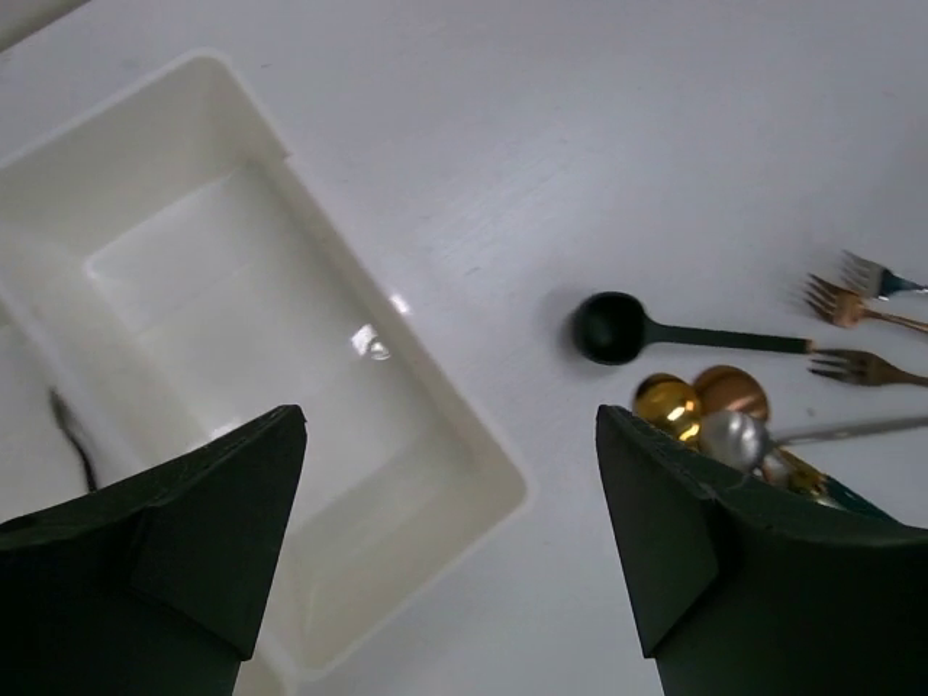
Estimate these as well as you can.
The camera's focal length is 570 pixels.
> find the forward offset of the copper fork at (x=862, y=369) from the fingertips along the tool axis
15 cm
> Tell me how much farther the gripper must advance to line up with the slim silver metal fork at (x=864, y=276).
21 cm
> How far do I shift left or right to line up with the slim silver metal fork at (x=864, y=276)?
29 cm right
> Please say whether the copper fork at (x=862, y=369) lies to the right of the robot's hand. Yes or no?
yes
